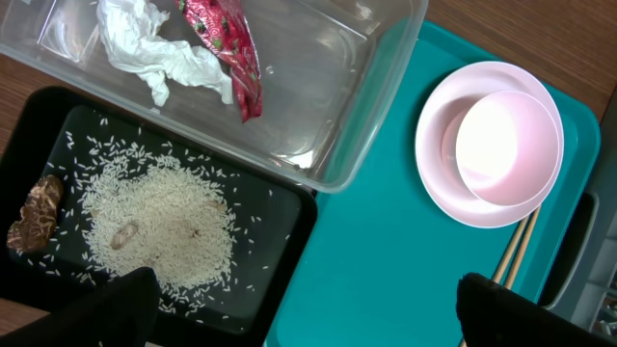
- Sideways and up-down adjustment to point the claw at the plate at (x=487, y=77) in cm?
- To line the gripper up with the plate at (x=487, y=77), it should move 20.1 cm right and 1.6 cm up.
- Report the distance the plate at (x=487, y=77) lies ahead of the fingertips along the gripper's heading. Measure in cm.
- The fingertips would come level with the plate at (x=487, y=77) after a forward move of 29.3 cm.
